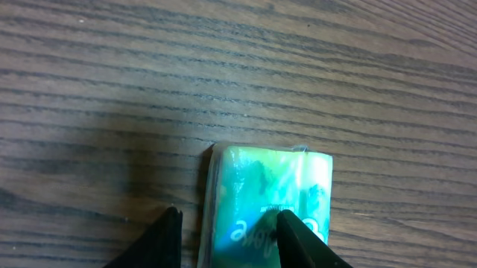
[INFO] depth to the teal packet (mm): 91
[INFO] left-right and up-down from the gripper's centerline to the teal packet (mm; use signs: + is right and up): +12, +17
